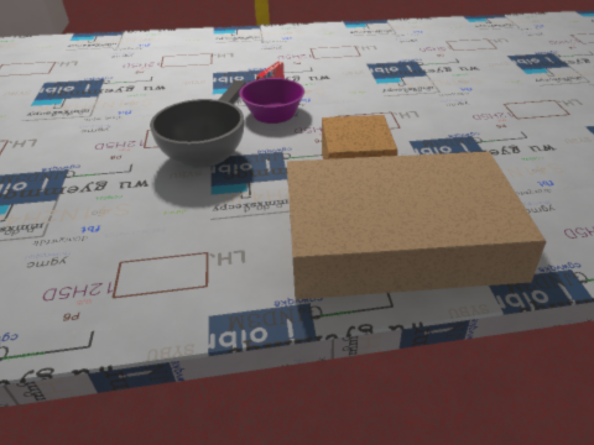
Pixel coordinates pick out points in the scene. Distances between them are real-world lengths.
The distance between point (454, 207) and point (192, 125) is 33.1 centimeters.
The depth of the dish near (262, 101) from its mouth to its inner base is 2.9 centimeters.
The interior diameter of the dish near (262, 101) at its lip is 7.7 centimeters.
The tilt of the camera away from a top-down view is 50°.
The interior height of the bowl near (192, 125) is 4.6 centimeters.
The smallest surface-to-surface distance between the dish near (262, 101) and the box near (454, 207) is 15.0 centimeters.
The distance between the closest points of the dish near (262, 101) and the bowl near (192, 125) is 3.9 centimeters.
